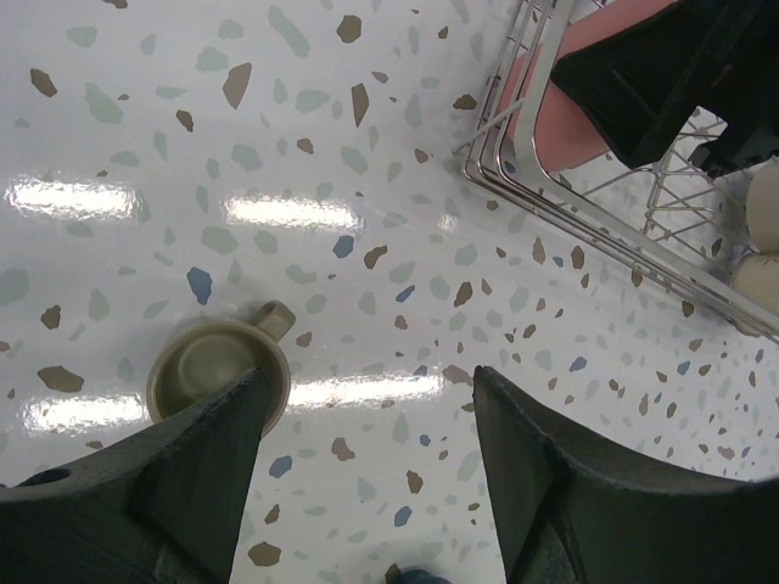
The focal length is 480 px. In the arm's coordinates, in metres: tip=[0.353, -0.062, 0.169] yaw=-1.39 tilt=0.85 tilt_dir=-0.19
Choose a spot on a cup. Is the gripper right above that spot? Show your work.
Cup: pixel (214, 352)
Spot straight below the gripper: (297, 328)
Gap right in the image: about -0.041 m
Gap up in the image: about -0.016 m
Image right, in the arm's axes = (cos(yaw), sin(yaw)) = (cos(-1.39), sin(-1.39)) = (0.180, -0.984)
Image up, in the arm's axes = (-sin(yaw), cos(yaw)) = (0.984, 0.180)
Move = gap right * image right + gap up * image up = -0.041 * (0.180, -0.984) + (-0.016) * (0.984, 0.180) = (-0.023, 0.037) m
New position = tip + move = (0.353, -0.062) + (-0.023, 0.037) = (0.330, -0.025) m
Length of the move = sqrt((-0.023)^2 + 0.037^2) = 0.044 m
Lined up (within 0.02 m)? 0.044 >= 0.02, so no
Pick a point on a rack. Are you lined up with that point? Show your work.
Rack: pixel (685, 240)
Spot straight below the gripper: (297, 328)
Gap right in the image: about 0.367 m
Gap up in the image: about 0.060 m
Image right, in the arm's axes = (cos(yaw), sin(yaw)) = (cos(-1.39), sin(-1.39)) = (0.180, -0.984)
Image up, in the arm's axes = (-sin(yaw), cos(yaw)) = (0.984, 0.180)
Move = gap right * image right + gap up * image up = 0.367 * (0.180, -0.984) + 0.060 * (0.984, 0.180) = (0.125, -0.350) m
New position = tip + move = (0.353, -0.062) + (0.125, -0.350) = (0.478, -0.412) m
Length of the move = sqrt(0.125^2 + (-0.350)^2) = 0.372 m
Lined up (within 0.02 m)? 0.372 >= 0.02, so no
